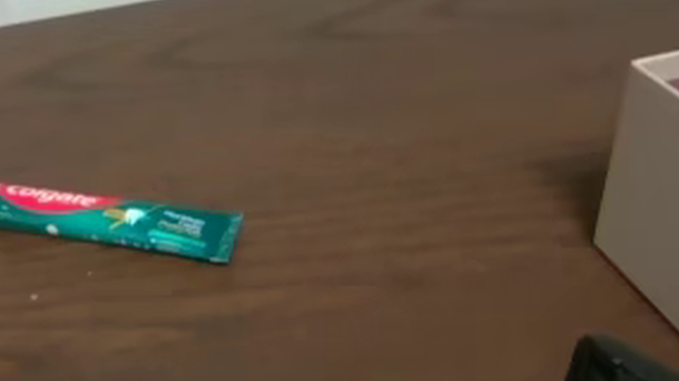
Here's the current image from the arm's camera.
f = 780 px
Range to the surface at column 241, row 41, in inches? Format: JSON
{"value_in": 21.1}
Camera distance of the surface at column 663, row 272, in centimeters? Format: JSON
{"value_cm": 32.7}
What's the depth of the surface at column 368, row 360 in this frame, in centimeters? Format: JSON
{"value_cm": 32.1}
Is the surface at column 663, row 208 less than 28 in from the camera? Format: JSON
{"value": true}
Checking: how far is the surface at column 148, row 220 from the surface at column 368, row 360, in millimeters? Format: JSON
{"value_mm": 120}
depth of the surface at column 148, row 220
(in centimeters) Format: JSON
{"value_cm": 36.2}
